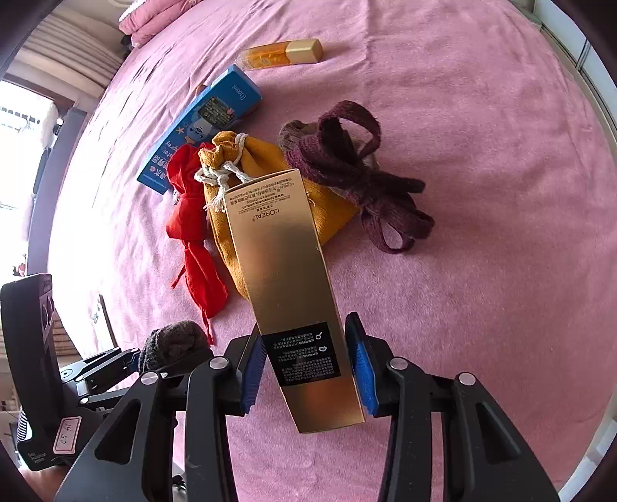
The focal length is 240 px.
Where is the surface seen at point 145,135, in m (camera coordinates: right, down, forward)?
(-0.305, -0.235, 0.324)

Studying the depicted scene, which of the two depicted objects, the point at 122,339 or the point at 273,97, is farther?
the point at 122,339

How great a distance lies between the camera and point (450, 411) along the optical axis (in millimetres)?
59

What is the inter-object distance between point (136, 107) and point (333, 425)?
2.362 feet

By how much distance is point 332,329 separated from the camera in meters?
0.097

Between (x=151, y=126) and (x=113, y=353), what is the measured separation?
0.397m

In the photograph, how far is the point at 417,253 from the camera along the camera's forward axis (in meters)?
0.153

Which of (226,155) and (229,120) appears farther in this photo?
(229,120)

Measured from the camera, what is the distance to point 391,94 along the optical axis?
172 millimetres

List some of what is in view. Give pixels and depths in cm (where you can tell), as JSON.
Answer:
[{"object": "gold cap", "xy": [306, 51]}, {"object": "pink bed", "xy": [482, 270], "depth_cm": 13.4}]

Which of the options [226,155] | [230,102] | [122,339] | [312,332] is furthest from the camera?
[122,339]

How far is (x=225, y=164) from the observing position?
167 millimetres

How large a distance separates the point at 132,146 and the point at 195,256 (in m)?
0.369

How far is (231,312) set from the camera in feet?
0.670

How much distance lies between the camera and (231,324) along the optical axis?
203 millimetres

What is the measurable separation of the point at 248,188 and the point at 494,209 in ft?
0.561

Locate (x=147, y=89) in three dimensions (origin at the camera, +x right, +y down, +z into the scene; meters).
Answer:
(-0.417, -0.447, 0.390)

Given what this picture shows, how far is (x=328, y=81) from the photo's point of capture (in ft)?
0.646
